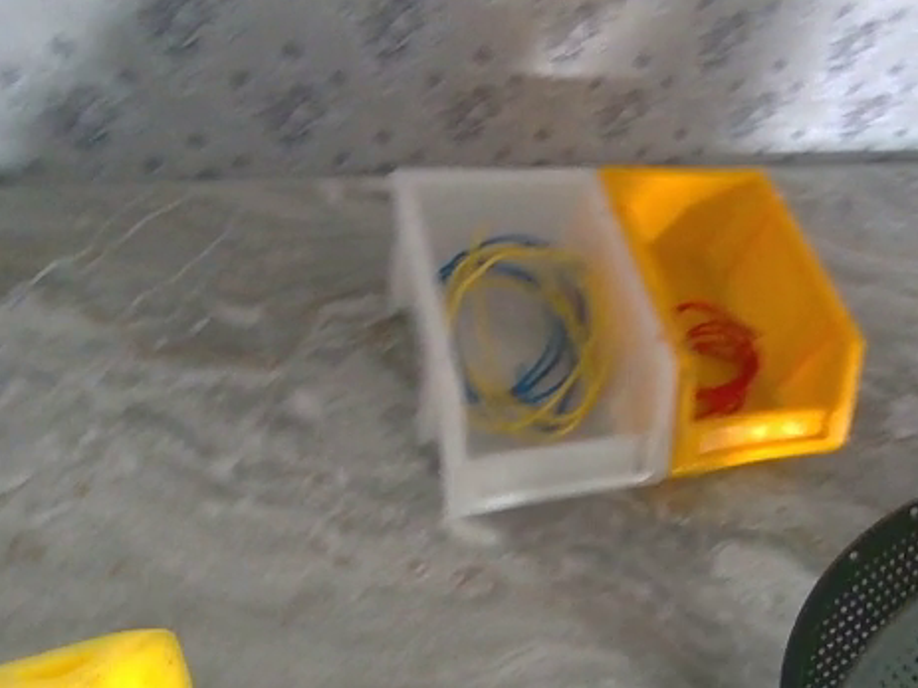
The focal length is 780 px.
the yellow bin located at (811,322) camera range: 46.5 centimeters
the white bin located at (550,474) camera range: 39.0 centimeters
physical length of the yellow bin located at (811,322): 18.4 centimeters
